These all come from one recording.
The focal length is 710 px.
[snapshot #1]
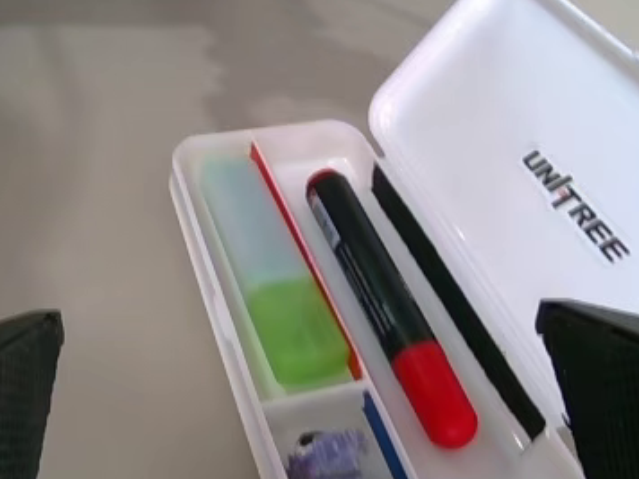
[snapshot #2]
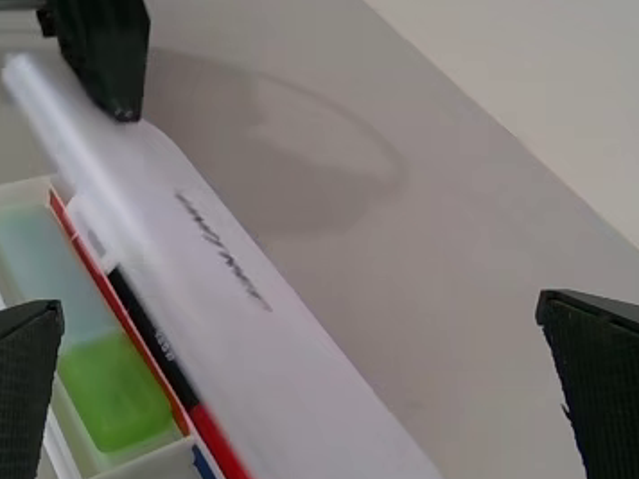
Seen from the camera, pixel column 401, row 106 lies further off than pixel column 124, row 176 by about 0.187 metres.
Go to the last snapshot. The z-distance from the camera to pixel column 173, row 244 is 0.227 metres.
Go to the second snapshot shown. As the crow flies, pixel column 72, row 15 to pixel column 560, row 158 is 0.288 metres.
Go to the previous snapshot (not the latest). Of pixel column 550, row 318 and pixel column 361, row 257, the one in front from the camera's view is pixel column 550, row 318.
